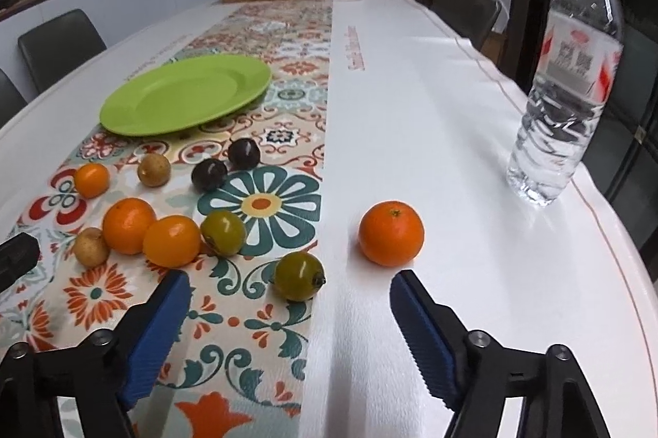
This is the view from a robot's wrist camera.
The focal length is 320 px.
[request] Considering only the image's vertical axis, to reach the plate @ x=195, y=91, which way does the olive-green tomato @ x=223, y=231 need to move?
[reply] Up.
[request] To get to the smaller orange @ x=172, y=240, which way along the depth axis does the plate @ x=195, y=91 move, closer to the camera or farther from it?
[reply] Closer.
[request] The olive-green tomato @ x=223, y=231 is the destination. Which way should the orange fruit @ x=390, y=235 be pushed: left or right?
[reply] Left.
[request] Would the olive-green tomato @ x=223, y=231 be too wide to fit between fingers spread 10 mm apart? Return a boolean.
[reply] True
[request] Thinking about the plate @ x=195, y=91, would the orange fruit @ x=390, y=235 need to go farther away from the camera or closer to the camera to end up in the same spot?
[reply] Farther.
